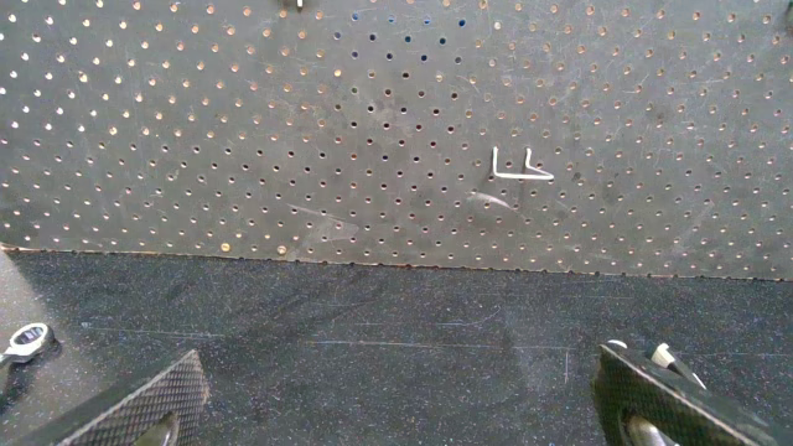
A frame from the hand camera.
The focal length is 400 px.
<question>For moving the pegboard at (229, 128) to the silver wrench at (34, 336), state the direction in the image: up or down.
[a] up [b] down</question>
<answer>[b] down</answer>
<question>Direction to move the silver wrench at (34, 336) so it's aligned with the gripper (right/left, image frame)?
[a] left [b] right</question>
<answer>[b] right</answer>
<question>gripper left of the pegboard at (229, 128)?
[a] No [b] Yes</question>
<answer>[a] No</answer>
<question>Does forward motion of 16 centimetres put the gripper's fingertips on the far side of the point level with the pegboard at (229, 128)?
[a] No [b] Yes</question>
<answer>[a] No</answer>
